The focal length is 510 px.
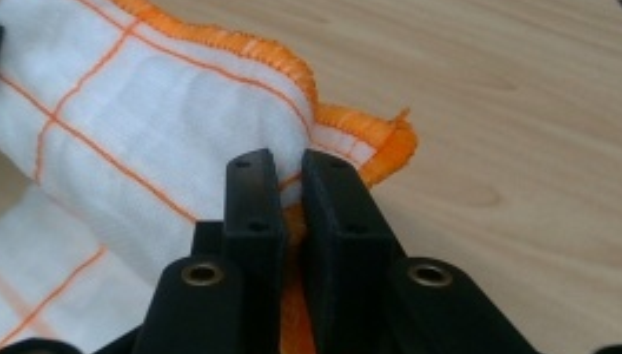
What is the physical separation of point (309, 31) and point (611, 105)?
14.2cm

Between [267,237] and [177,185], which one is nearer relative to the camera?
[267,237]

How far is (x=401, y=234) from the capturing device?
0.204 metres

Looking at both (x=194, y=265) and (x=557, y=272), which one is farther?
(x=557, y=272)

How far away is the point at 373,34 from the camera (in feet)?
0.896

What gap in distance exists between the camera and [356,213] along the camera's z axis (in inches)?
3.14

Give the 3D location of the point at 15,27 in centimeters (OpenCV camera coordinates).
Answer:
(-8.8, -4.5, 14.1)

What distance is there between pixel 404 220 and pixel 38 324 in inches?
5.51

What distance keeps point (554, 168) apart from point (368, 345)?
17.1cm

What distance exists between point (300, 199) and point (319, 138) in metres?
0.016

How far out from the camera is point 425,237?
0.666 feet

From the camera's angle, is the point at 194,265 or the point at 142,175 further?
the point at 142,175

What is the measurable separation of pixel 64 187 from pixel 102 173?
0.074 ft

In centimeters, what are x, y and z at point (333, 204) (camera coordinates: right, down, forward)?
(0.3, 0.4, 8.2)

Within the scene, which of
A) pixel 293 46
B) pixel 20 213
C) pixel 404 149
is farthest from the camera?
pixel 293 46

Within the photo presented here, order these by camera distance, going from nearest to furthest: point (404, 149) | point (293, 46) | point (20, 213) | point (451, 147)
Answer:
1. point (404, 149)
2. point (20, 213)
3. point (451, 147)
4. point (293, 46)

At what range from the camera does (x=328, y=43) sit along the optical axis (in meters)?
0.269

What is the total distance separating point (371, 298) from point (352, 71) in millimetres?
192

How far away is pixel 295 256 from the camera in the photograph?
95 millimetres

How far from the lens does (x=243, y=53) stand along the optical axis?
0.370 feet

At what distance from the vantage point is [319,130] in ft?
0.351

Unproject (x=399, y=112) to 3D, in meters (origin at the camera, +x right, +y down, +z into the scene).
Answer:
(0.039, -0.029, 0.241)

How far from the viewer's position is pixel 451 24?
27.8cm
